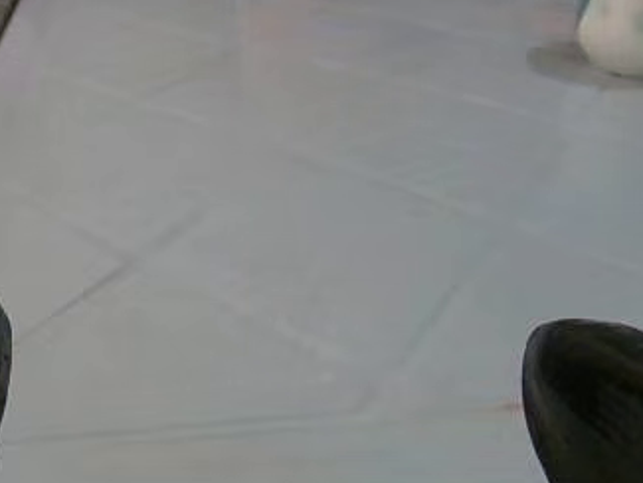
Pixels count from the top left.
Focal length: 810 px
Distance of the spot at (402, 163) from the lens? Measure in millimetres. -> roughly 366 millimetres
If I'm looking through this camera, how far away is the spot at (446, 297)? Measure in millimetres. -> roughly 274 millimetres
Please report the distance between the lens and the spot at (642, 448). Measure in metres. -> roughly 0.081 metres
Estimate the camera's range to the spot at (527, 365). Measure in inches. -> roughly 4.3 inches
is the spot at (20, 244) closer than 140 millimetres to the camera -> no
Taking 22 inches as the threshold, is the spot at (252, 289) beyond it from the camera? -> no
